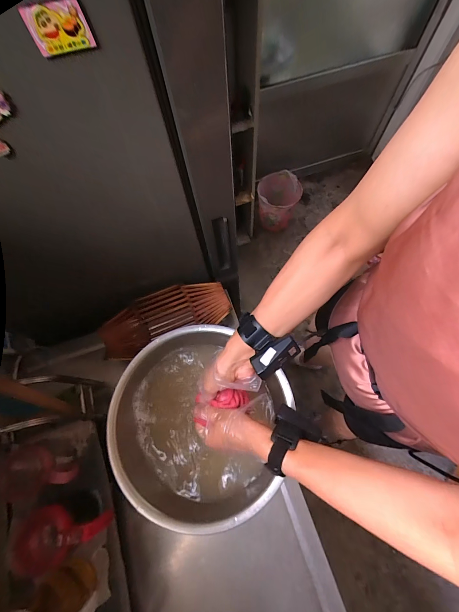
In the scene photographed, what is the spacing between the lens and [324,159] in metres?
2.059

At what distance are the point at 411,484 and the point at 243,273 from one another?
1.455 meters

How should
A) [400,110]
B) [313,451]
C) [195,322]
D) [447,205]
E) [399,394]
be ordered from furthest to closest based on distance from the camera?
[400,110] → [195,322] → [313,451] → [399,394] → [447,205]

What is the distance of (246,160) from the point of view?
1.239 m

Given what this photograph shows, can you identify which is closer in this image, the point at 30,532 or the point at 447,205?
the point at 447,205

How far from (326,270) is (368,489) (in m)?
0.254

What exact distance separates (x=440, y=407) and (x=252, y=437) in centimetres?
24.7

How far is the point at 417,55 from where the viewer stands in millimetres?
1498

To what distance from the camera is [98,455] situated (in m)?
0.554

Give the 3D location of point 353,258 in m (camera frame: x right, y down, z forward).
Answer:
(0.156, -0.061, 0.335)

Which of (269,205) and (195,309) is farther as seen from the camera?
(269,205)

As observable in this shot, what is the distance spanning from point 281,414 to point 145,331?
391mm

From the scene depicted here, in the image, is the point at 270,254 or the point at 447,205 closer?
the point at 447,205

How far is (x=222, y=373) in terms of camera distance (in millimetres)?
421

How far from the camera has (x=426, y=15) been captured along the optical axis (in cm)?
136.3

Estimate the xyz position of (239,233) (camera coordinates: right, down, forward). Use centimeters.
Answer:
(6.2, -48.2, 175.6)

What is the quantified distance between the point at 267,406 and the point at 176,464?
0.739 feet

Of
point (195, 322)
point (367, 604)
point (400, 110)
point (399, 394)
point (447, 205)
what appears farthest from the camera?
point (400, 110)

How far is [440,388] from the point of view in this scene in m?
0.195

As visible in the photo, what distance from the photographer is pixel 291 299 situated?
37.6cm

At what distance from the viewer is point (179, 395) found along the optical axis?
564 mm

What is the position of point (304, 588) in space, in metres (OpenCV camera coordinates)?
(0.133, 0.504, 0.485)

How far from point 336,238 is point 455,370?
200 mm
